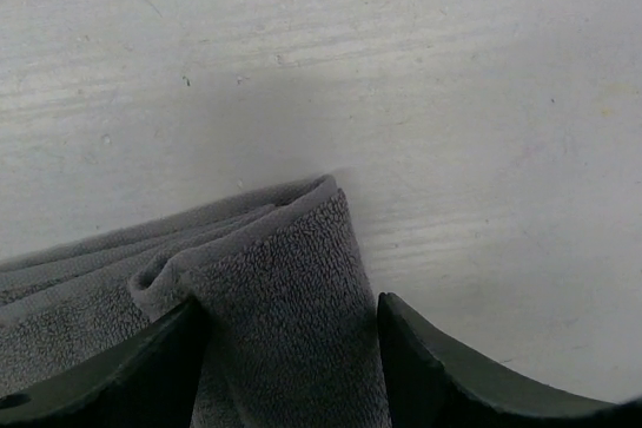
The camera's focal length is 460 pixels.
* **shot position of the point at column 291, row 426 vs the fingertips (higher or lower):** lower
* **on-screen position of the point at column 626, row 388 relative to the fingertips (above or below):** below
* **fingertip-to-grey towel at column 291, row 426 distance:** 4.3cm
